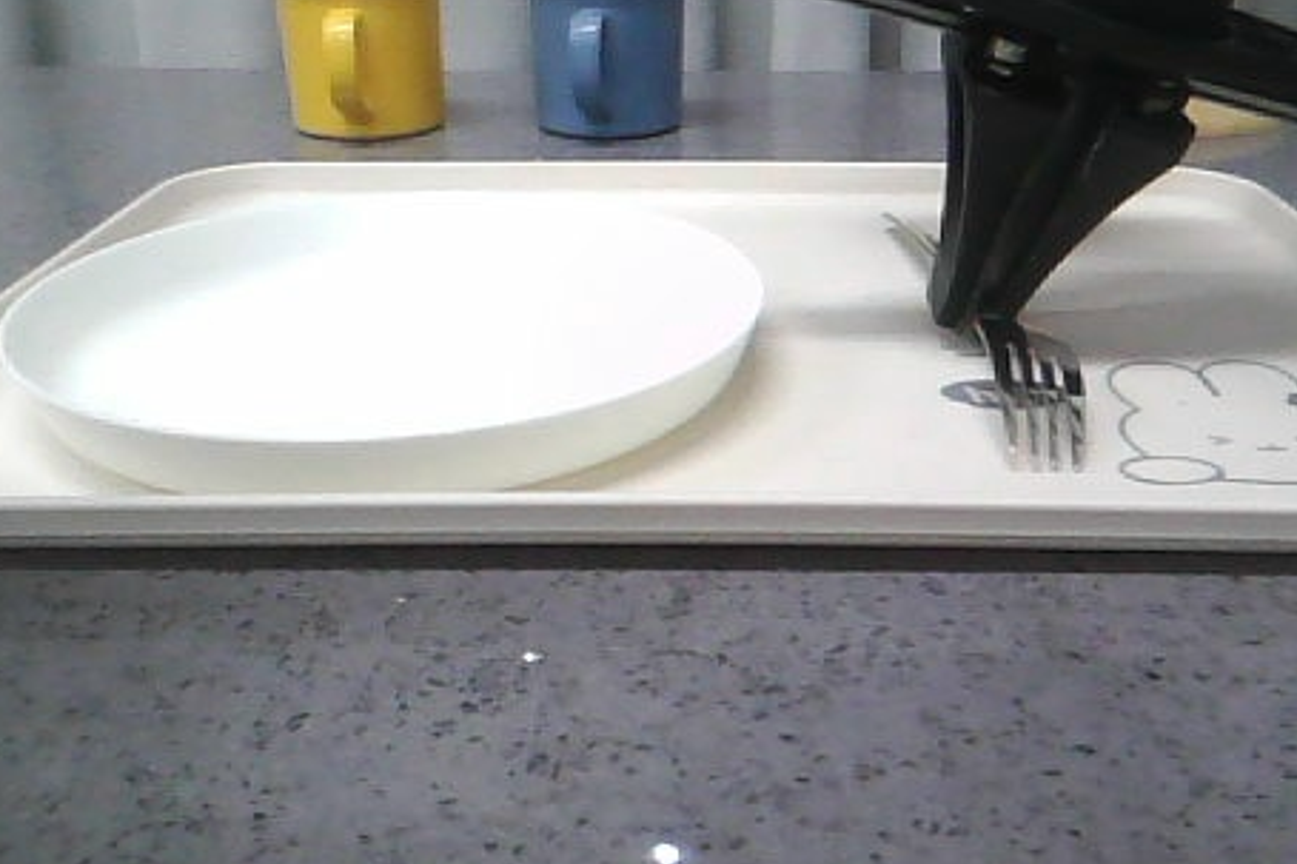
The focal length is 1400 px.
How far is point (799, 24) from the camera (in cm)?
76.4
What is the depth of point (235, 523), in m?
0.267
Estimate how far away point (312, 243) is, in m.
0.424
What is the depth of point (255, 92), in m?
0.780
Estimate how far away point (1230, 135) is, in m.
0.623
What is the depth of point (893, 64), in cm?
82.7
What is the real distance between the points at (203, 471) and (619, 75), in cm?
36.9
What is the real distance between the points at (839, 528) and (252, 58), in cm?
62.2
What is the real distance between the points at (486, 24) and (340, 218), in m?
0.375
